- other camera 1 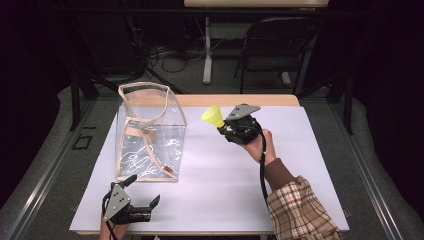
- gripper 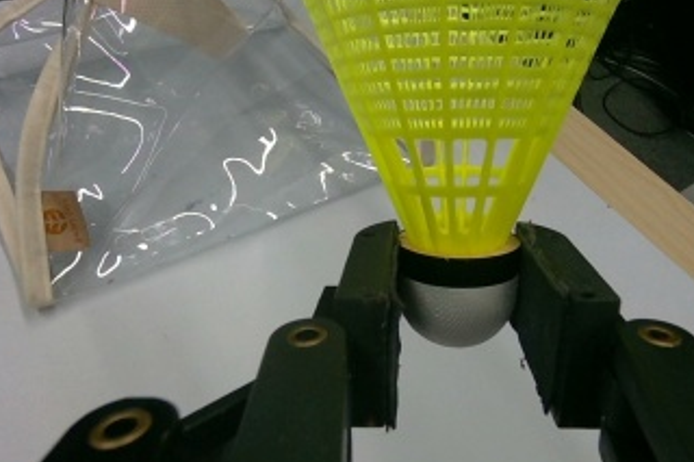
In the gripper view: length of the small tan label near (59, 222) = 0.030 m
